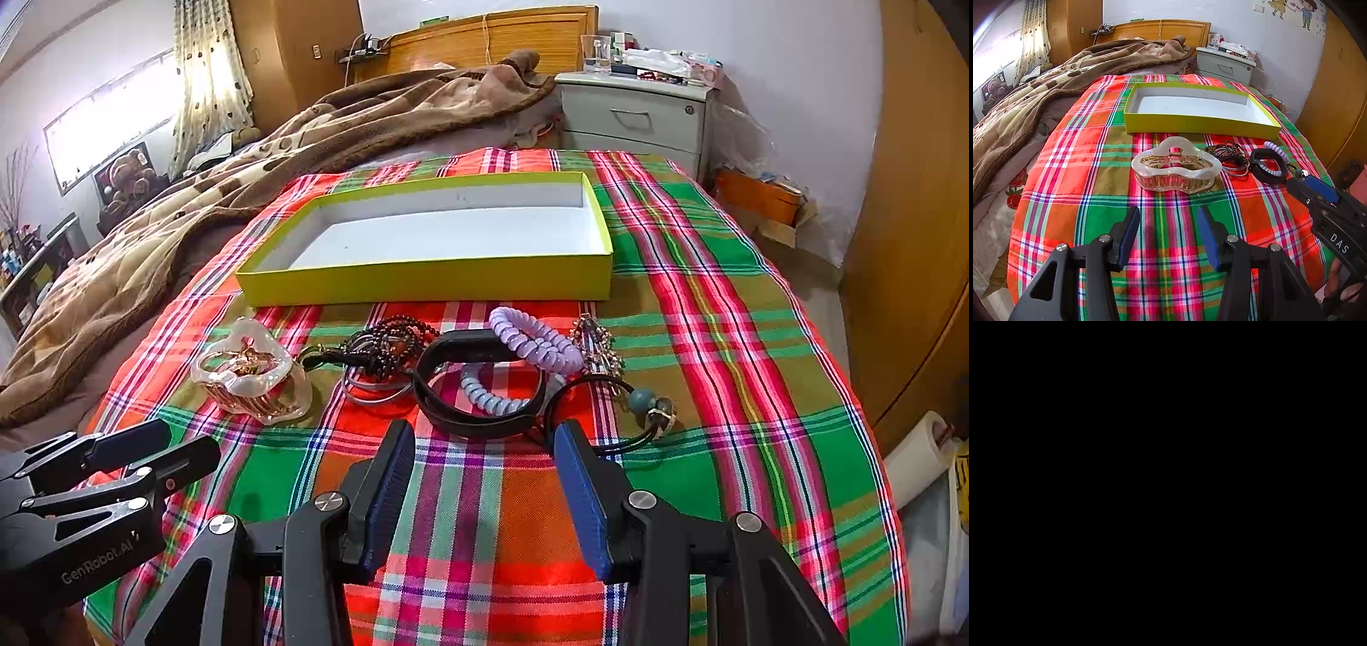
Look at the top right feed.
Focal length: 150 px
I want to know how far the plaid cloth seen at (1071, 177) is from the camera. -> around 16.4 centimetres
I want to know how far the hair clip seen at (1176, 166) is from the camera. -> around 15.9 centimetres
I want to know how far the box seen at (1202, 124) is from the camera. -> around 21.9 centimetres
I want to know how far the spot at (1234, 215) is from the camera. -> around 14.5 centimetres
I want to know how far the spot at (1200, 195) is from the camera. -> around 16.2 centimetres
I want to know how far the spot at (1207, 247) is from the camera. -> around 8.6 centimetres
